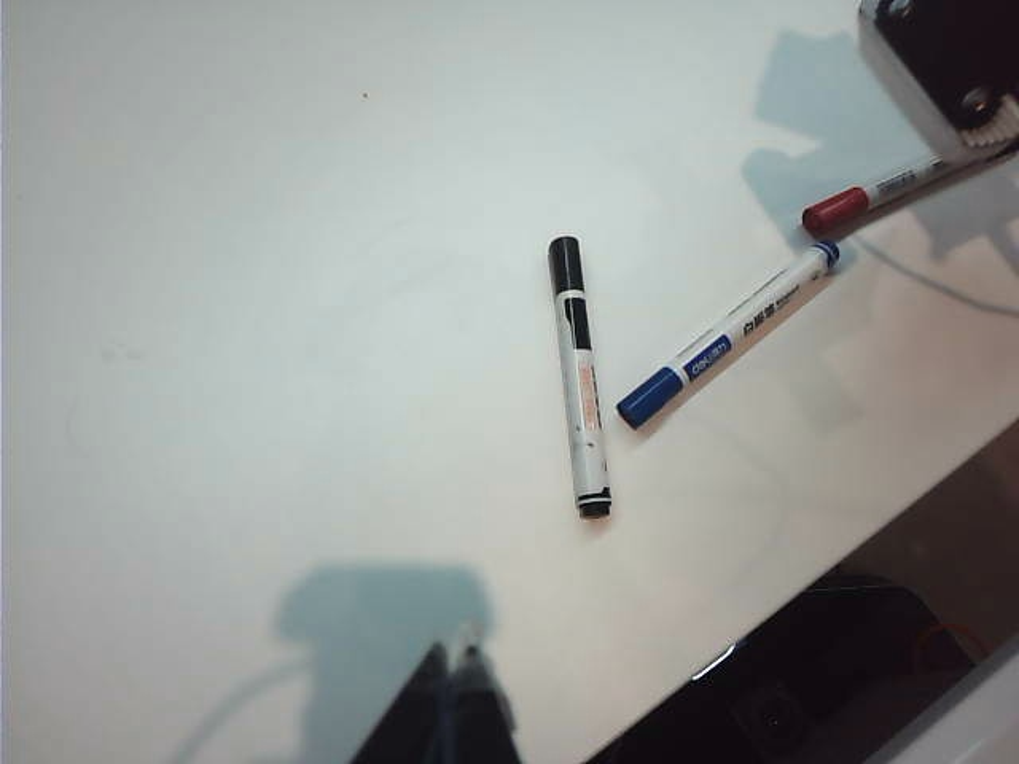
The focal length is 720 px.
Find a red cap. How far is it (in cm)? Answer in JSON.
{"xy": [847, 206], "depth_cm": 38.4}
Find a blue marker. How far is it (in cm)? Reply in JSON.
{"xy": [755, 311], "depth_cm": 36.2}
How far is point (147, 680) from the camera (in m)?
0.315
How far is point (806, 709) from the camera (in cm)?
90.7
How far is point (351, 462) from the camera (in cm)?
34.8
